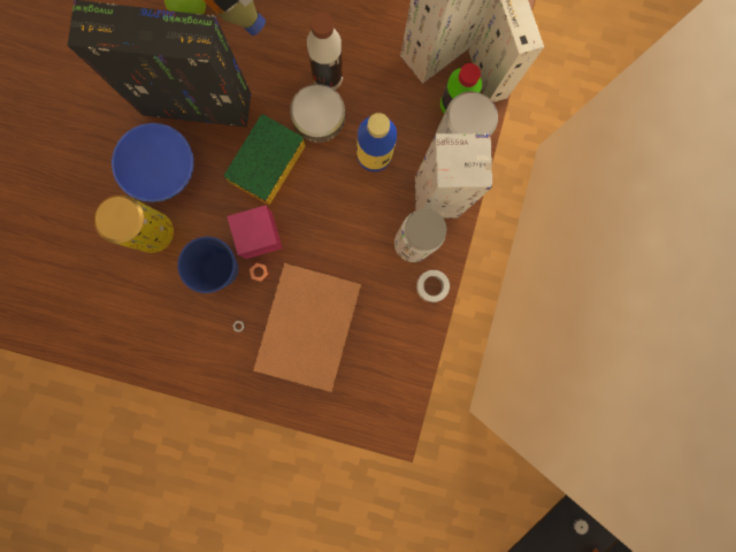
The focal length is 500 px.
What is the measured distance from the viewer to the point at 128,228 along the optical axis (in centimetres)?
66.7

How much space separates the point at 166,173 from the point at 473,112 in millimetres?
481

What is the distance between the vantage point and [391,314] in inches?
31.20

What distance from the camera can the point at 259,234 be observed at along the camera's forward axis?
2.412 ft

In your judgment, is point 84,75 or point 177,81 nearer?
point 177,81

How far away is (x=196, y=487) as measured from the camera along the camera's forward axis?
62.54 inches

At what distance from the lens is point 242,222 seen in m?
0.735

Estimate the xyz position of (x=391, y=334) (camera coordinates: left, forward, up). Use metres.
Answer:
(-0.037, 0.790, -0.092)

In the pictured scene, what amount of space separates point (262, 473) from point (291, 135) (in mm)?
1206

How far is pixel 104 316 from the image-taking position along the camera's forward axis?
778mm

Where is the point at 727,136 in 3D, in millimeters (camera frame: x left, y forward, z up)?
(-524, 729, 204)

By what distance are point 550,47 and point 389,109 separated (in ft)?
3.958

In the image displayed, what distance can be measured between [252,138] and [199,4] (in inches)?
9.00

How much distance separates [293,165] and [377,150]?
0.162 metres

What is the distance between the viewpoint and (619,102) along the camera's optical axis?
1139 mm

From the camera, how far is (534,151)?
1.700 meters

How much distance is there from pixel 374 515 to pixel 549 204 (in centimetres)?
110.6

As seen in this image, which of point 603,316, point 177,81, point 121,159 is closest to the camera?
point 177,81

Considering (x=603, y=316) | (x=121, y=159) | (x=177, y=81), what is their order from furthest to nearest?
(x=603, y=316)
(x=121, y=159)
(x=177, y=81)

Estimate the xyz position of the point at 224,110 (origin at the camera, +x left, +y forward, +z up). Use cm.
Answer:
(21.3, 74.4, 24.6)

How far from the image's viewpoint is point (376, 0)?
828 mm

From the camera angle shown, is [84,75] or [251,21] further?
[84,75]
